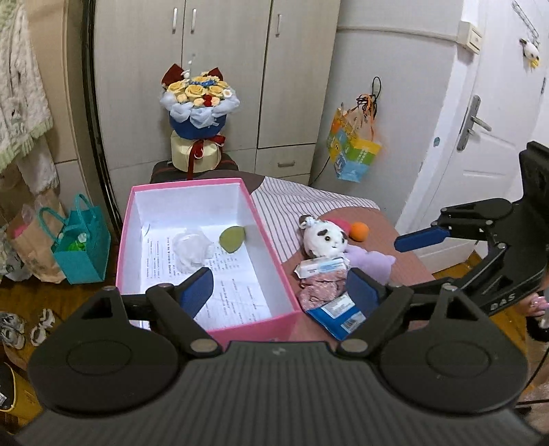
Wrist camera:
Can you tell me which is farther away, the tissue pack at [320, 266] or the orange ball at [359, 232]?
The orange ball

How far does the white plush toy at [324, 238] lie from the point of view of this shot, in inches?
17.2 in

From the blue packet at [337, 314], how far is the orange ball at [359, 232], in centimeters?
21.0 cm

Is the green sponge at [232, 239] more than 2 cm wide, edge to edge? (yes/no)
Yes

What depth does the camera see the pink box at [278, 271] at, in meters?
0.316 m

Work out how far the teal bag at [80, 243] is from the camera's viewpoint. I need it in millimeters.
801 mm

